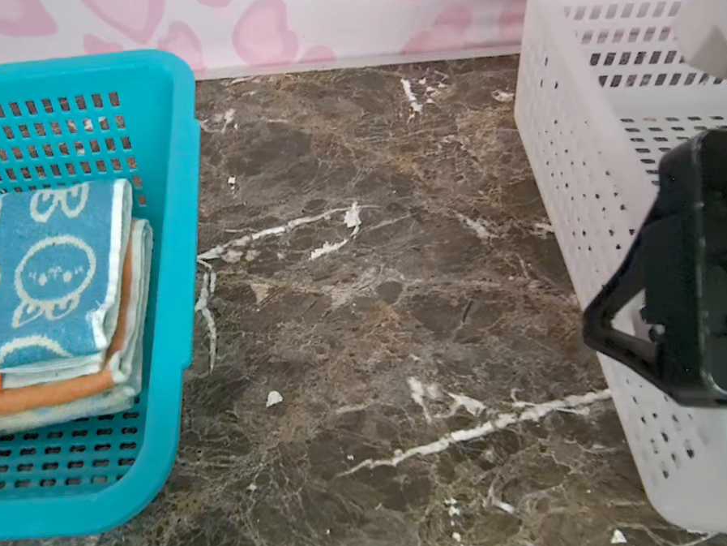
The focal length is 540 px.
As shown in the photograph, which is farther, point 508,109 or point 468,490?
point 508,109

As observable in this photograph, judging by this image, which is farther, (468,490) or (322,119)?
(322,119)

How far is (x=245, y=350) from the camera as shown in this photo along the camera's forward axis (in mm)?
335

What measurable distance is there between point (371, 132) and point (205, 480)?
282mm

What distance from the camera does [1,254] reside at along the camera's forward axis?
30.5cm

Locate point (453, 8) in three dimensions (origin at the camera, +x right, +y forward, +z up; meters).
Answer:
(0.069, 0.516, 0.206)

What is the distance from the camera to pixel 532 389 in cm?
33.6

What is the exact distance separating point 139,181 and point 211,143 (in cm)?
8.4

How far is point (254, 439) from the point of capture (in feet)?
0.996

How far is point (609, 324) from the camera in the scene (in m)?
0.242

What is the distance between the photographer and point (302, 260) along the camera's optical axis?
14.92 inches

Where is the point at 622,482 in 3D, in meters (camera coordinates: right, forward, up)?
(0.133, 0.309, -0.105)

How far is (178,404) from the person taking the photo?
0.203m

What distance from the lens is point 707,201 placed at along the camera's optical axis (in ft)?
0.544

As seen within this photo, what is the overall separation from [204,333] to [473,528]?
19.0 cm

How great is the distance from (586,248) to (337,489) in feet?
0.633

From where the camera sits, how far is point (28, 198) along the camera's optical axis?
323 millimetres

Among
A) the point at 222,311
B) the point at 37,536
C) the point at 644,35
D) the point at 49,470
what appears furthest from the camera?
the point at 644,35

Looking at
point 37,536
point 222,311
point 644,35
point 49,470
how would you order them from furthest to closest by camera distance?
point 644,35 > point 222,311 > point 49,470 > point 37,536

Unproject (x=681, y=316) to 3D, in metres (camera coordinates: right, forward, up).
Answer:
(0.082, 0.163, -0.012)

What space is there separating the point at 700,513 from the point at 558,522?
2.33 inches

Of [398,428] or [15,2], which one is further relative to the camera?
[15,2]

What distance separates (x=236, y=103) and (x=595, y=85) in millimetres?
270
